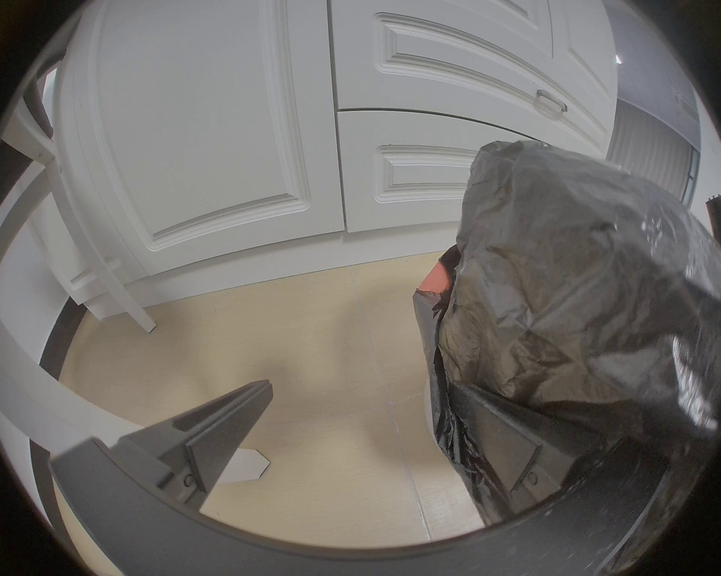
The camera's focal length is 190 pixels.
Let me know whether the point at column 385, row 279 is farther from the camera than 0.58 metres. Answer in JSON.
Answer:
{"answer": false}
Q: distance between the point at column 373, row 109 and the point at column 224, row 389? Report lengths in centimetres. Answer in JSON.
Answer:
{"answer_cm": 42.2}
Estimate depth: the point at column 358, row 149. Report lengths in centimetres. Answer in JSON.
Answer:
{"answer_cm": 22.6}
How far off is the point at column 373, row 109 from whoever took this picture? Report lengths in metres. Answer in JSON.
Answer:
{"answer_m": 0.191}
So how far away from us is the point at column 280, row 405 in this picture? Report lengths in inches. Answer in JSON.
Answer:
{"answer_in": 8.2}
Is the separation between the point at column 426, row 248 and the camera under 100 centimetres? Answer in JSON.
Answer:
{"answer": true}
